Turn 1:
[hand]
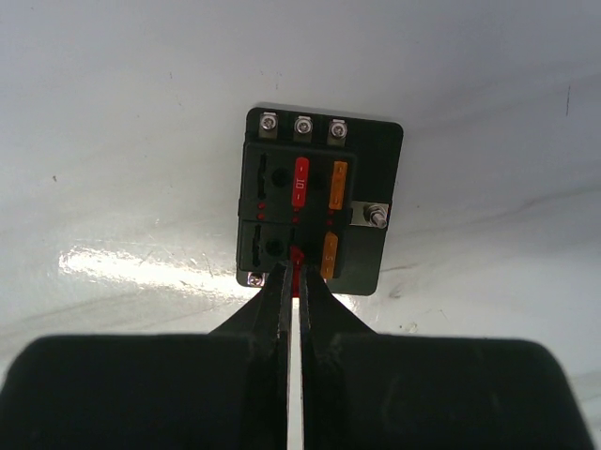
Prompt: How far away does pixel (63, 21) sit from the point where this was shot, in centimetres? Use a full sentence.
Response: The distance from the camera to pixel (63, 21) is 15.1 centimeters.

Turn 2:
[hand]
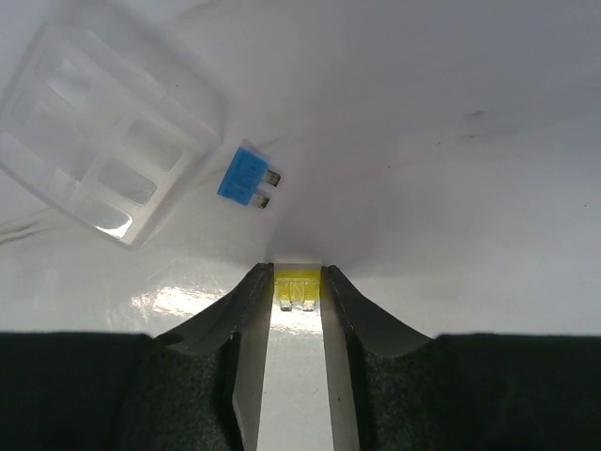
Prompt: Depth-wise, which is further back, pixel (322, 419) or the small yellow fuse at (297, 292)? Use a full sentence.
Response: Between pixel (322, 419) and the small yellow fuse at (297, 292), the object deeper in the scene is pixel (322, 419).

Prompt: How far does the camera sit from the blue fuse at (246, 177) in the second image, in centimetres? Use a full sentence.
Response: From where the picture was taken, the blue fuse at (246, 177) in the second image is about 13.6 centimeters away.

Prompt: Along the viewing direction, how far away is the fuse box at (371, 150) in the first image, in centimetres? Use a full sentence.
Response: The camera sees the fuse box at (371, 150) in the first image at a depth of 17.0 centimeters.

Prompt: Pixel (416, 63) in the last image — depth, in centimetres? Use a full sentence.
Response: In camera coordinates, pixel (416, 63) in the last image has a depth of 12.3 centimeters.

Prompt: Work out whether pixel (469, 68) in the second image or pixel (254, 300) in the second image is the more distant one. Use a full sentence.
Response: Between pixel (254, 300) in the second image and pixel (469, 68) in the second image, the one that lies farther from the camera is pixel (469, 68) in the second image.

